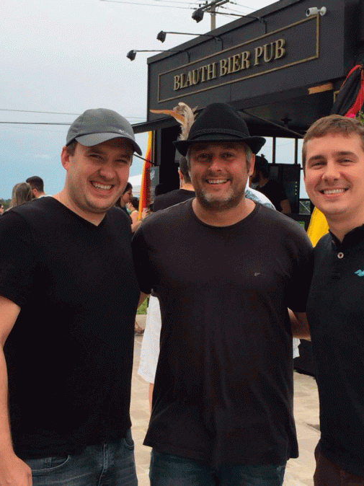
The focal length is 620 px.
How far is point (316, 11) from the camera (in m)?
6.410
